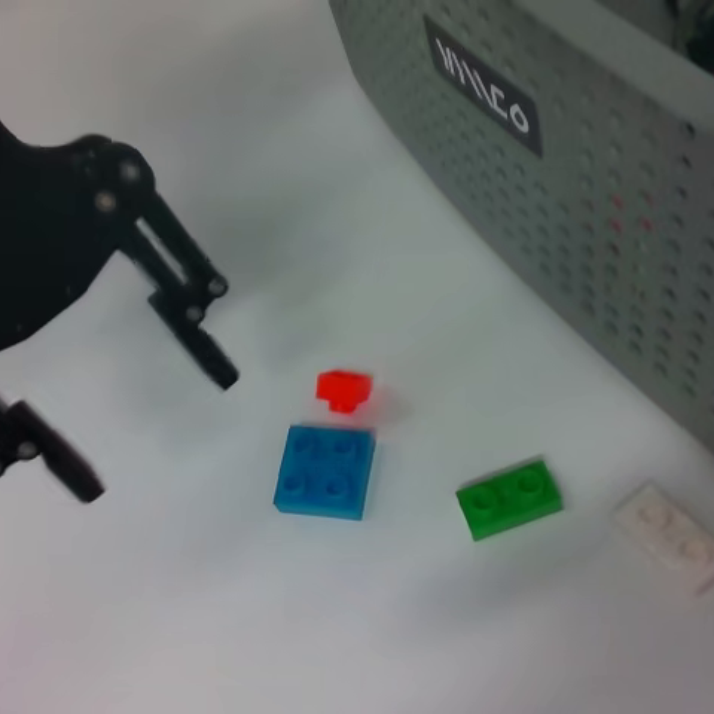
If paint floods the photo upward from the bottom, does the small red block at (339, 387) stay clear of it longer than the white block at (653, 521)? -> yes
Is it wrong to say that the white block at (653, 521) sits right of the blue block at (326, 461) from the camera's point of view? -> no
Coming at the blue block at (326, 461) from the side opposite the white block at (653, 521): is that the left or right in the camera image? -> left
